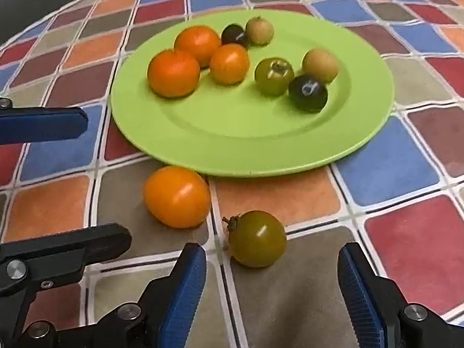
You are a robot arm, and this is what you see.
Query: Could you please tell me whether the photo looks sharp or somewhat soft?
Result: The photo looks somewhat soft, with limited fine detail.
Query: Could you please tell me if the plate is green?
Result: Yes, the plate is bright green.
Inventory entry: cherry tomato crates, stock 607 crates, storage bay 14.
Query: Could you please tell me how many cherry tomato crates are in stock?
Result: 607 crates
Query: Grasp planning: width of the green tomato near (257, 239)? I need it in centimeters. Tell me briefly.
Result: The green tomato near (257, 239) measures 2.8 cm across.
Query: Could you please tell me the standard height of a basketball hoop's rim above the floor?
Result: 10 feet (about 3.05 metres)
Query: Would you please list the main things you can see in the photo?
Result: I can see a plate, small round tomato-like fruits, a surface with a multicoloured tile pattern, and dark gripper parts.
